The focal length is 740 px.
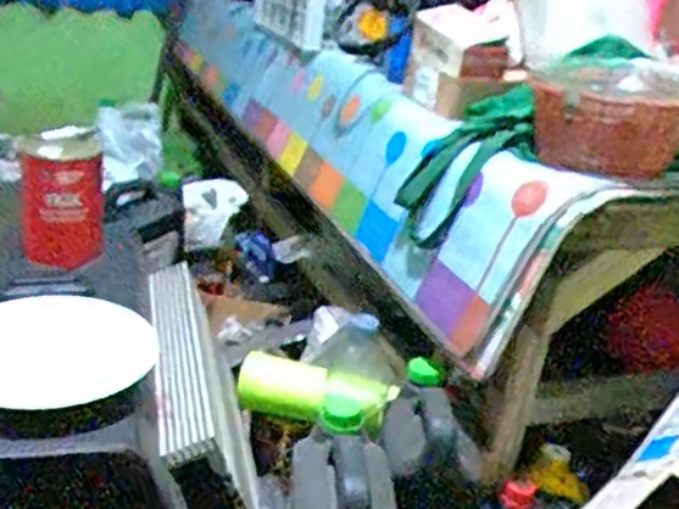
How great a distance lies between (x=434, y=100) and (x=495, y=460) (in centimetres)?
50.0

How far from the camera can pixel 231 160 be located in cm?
163.6

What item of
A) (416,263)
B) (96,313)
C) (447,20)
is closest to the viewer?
(96,313)

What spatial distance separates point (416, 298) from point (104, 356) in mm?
409

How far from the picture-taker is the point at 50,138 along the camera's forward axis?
90.8cm

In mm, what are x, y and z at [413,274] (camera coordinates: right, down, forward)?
(97, 26, 976)

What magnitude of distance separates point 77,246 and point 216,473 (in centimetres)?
41.7

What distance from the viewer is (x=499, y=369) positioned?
867mm

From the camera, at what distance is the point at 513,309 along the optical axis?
83.1cm

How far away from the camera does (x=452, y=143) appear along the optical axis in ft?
3.151

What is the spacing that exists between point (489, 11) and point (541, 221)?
0.409 m

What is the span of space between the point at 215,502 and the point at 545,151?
1.811 feet

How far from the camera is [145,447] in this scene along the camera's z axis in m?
0.697

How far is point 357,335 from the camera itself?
91.6 cm

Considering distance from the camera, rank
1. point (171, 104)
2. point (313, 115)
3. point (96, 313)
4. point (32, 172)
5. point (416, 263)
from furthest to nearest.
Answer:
point (171, 104), point (313, 115), point (416, 263), point (96, 313), point (32, 172)

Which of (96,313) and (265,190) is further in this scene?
(265,190)

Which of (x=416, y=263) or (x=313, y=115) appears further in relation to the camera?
(x=313, y=115)

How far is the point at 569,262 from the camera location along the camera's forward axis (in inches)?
32.18

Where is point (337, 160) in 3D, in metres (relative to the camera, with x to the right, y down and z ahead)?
(-0.004, -0.156, 1.228)

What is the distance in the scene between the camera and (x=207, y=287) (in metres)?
1.745

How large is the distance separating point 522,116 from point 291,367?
0.499 metres

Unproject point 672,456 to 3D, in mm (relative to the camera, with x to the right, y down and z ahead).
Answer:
(344, 209, 787)
